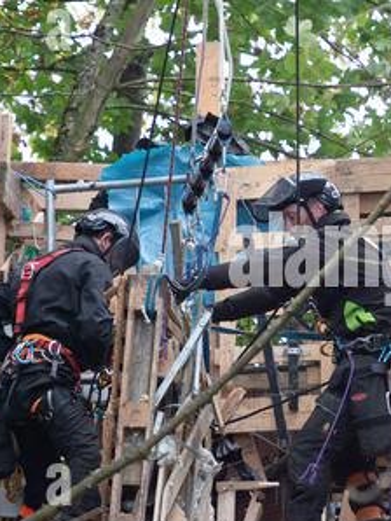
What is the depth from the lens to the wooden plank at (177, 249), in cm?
968.8
